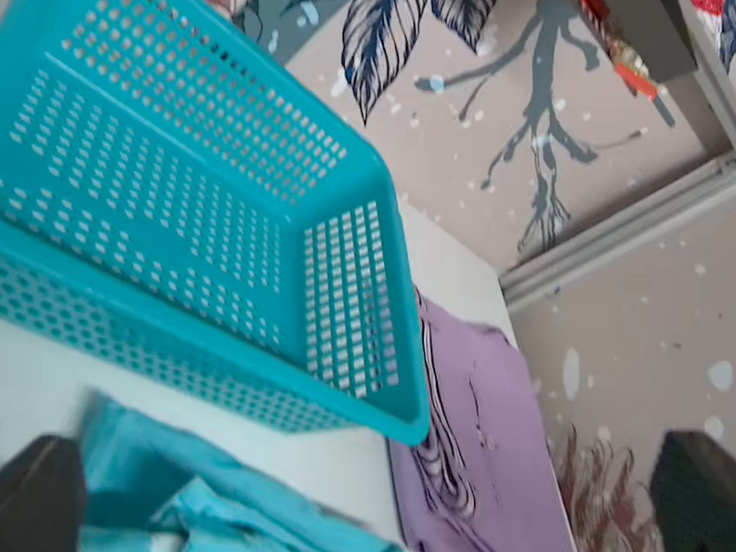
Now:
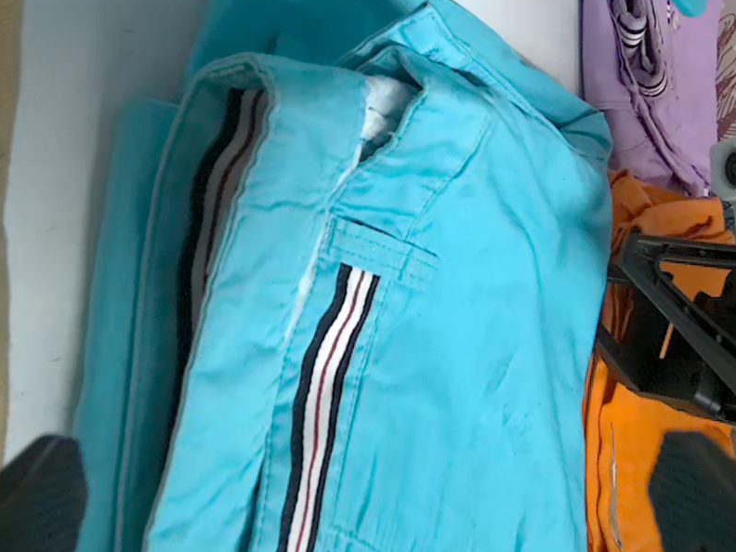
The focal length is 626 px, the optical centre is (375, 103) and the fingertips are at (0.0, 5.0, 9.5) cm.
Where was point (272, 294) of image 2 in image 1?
out of view
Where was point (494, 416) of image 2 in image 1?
out of view
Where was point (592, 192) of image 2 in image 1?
out of view
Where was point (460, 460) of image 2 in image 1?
out of view
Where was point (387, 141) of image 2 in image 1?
out of view
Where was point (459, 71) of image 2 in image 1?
[230, 522]
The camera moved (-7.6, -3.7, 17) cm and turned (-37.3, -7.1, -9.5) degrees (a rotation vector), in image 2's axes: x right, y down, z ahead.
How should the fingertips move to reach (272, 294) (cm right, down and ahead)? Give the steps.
Same point in image 1: out of view, so can't triangulate
Depth by eye ≈ 16.2 cm
Right of the camera ≈ -2.7 cm
Down from the camera ≈ 4.6 cm
Offset = (right, down, depth) − fingertips = (-2.7, 4.6, 16.2) − (0.0, 5.0, 9.5) = (-2.7, -0.4, 6.7) cm
Between the fingers? no
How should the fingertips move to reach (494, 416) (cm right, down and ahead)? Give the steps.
Same point in image 1: out of view, so can't triangulate
Depth by eye ≈ 25.8 cm
Right of the camera ≈ 5.0 cm
Down from the camera ≈ 12.1 cm
Offset = (right, down, depth) − fingertips = (5.0, 12.1, 25.8) − (0.0, 5.0, 9.5) = (5.0, 7.1, 16.3) cm
Between the fingers? no
